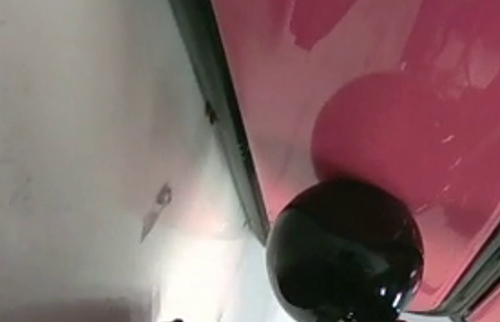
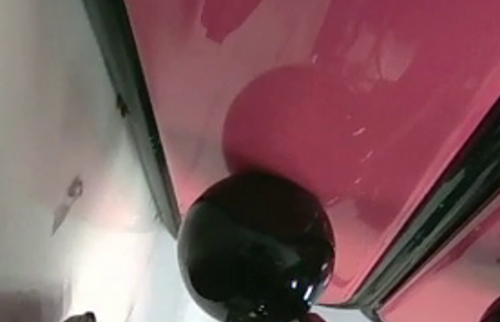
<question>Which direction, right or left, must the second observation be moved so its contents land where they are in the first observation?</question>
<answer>right</answer>
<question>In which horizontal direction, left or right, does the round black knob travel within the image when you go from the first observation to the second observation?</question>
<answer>left</answer>
